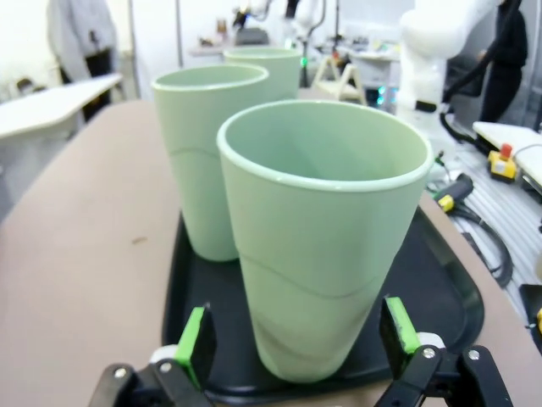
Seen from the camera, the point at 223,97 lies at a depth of 177 mm.
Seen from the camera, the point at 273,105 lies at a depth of 144 mm.
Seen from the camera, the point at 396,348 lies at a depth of 100 mm.
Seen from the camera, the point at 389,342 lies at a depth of 111 mm.
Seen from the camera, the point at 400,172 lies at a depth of 133 mm.
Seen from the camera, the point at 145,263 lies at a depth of 274 mm.
